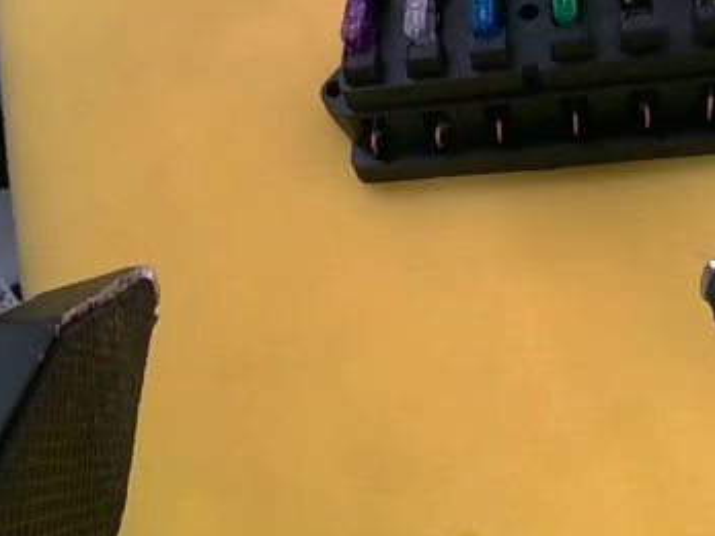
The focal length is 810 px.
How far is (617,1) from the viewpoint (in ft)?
0.567

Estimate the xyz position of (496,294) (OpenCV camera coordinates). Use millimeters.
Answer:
(32, 6, 184)

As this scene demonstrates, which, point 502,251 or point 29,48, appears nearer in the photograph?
point 502,251

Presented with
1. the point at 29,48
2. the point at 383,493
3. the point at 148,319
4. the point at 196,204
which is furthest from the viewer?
the point at 29,48

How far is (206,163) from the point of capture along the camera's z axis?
22.7 centimetres

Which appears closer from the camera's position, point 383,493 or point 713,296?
point 713,296

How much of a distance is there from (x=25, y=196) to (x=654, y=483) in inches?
7.57

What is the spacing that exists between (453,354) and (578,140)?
2.24 inches

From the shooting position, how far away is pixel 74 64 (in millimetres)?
264

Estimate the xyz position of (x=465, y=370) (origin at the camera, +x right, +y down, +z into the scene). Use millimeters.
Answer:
(24, 22, 179)

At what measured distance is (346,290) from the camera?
7.73 inches

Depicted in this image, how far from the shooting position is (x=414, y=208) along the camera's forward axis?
200mm

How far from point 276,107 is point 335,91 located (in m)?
0.028

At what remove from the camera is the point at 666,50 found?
6.53 inches

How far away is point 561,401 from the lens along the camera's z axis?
0.169 metres

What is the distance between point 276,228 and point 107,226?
5.3cm

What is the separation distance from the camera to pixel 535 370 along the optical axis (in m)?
0.174

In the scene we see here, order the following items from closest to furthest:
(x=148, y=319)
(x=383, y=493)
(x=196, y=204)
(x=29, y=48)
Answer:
1. (x=148, y=319)
2. (x=383, y=493)
3. (x=196, y=204)
4. (x=29, y=48)

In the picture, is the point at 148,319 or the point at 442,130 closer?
the point at 148,319

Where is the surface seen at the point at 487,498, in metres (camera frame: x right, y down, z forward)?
(0.027, 0.046, 0.166)

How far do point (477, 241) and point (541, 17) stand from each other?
0.053 m

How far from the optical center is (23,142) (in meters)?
0.255

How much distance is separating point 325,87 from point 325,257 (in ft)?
0.143
